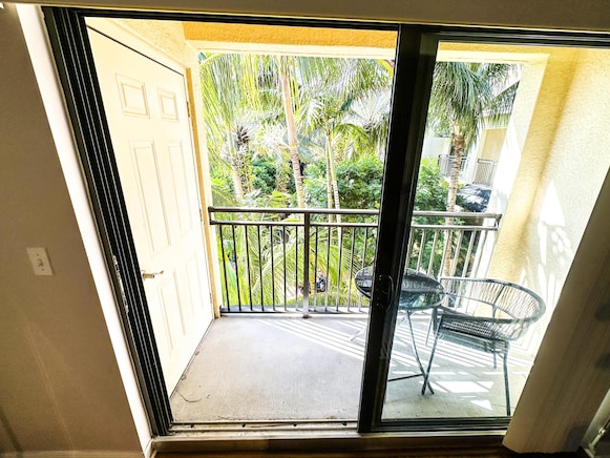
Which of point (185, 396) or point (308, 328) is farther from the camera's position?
point (308, 328)

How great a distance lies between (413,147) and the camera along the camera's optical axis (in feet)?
3.06

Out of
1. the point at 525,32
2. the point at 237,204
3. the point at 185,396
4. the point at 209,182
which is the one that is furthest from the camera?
the point at 237,204

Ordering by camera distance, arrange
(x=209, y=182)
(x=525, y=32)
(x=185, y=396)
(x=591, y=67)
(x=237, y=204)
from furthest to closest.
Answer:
(x=237, y=204)
(x=209, y=182)
(x=185, y=396)
(x=591, y=67)
(x=525, y=32)

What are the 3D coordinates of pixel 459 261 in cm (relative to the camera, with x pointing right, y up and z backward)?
(80, -17, -133)

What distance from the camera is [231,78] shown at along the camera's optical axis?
11.0 ft

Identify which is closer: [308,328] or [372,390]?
[372,390]

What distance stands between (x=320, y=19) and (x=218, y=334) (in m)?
2.19

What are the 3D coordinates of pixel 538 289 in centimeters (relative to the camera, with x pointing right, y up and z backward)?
(116, -30, -126)

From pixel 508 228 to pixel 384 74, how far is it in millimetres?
3138

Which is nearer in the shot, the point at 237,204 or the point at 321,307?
the point at 321,307

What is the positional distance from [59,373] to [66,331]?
23 centimetres

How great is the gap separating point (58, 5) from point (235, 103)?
310 centimetres

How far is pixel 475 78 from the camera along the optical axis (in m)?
1.02

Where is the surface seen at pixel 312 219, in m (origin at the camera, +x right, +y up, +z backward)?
(0.07, 0.08, -2.33)

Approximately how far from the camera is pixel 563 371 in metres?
1.13

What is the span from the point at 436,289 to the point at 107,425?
1.69 meters

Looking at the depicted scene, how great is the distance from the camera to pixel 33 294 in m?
1.01

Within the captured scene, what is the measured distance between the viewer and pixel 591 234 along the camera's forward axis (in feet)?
3.14

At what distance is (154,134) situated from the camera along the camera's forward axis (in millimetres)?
1458

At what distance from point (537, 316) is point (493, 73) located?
1156mm

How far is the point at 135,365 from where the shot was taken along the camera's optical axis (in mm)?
1190

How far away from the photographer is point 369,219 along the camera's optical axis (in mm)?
2280
